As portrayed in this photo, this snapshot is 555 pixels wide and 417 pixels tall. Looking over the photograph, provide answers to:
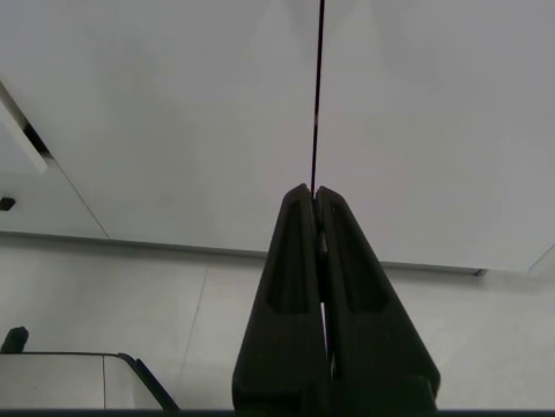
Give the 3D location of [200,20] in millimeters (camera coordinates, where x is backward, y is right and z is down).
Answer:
(-353, -71, -174)

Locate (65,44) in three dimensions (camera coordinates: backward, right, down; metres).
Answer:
(-0.396, -0.219, -0.169)

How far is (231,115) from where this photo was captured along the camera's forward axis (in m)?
0.432

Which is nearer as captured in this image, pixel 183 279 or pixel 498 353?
pixel 498 353

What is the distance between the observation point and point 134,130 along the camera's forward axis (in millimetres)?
475

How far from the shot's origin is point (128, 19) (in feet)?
1.189

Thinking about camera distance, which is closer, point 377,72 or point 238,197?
point 377,72

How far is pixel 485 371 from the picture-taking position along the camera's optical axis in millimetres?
627

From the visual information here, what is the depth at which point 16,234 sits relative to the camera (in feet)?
2.758

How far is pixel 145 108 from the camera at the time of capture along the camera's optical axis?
1.460 feet

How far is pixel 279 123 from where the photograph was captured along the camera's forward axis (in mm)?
430

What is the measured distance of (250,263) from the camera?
77.0 cm

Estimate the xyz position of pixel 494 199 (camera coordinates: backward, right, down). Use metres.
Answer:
(-0.476, 0.277, -0.011)

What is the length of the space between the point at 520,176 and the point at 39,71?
56.5cm

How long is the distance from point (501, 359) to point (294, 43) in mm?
621

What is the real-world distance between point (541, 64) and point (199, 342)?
630 millimetres

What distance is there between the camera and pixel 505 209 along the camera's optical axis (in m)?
0.486

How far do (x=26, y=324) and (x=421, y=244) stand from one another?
72.3cm

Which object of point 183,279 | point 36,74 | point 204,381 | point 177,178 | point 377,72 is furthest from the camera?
point 183,279

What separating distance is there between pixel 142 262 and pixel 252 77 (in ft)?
1.734

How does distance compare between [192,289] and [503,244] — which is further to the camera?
[192,289]

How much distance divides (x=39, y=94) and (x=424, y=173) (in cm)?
47.1

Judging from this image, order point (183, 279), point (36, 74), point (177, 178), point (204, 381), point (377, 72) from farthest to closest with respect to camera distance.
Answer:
point (183, 279), point (204, 381), point (177, 178), point (36, 74), point (377, 72)
